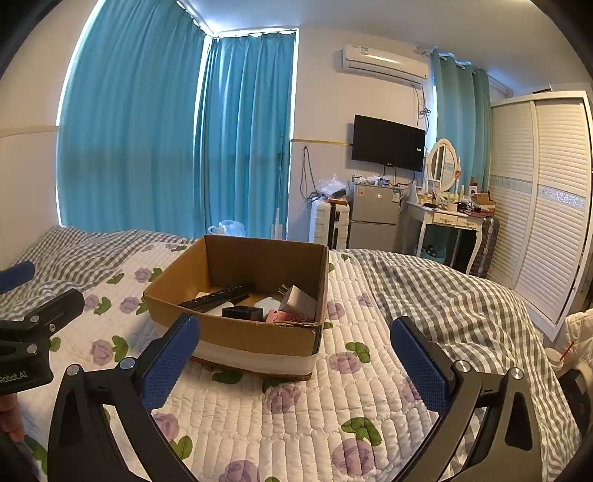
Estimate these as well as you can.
Input: Say the depth of the point at (x=308, y=120).
Output: 6 feet
Input: Which has more distance from the camera: the point at (x=405, y=346) or the point at (x=362, y=93)?
Output: the point at (x=362, y=93)
Input: How much distance separates the camera from the point at (x=276, y=188)?
Output: 7 feet
